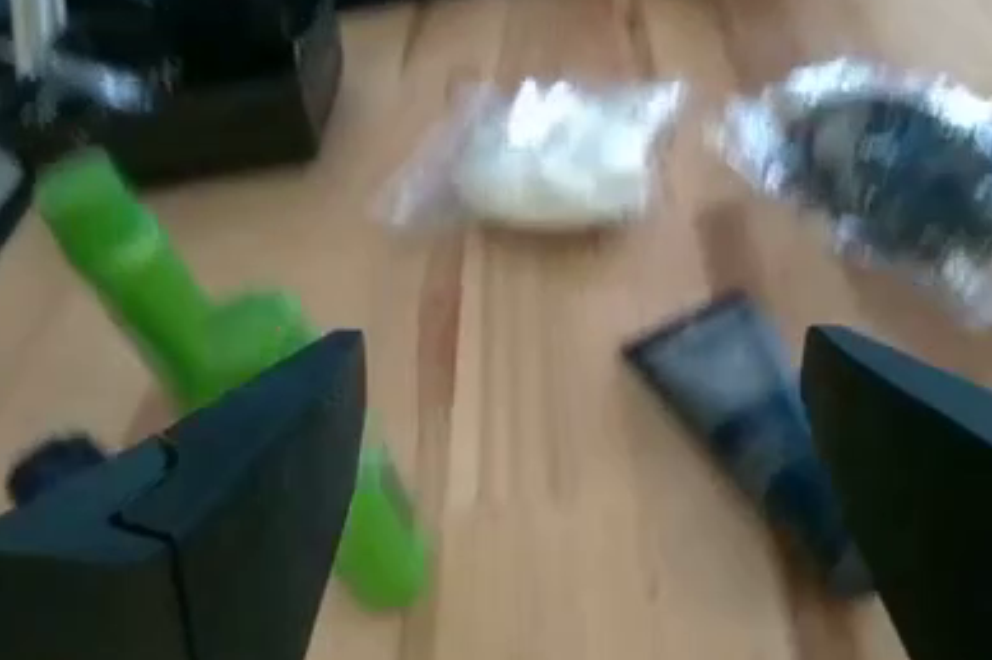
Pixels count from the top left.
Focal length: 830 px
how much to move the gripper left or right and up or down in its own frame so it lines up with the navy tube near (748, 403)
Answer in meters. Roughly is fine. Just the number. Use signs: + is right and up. [0.05, -0.07]
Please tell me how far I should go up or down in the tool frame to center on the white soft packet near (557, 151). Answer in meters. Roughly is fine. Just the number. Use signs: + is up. -0.03
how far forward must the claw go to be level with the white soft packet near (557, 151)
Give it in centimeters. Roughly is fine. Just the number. 20
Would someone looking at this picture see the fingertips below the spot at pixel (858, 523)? No.
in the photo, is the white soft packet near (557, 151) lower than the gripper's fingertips No.
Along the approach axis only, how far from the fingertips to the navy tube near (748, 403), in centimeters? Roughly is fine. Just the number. 10
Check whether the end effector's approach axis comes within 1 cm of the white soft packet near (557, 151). No.
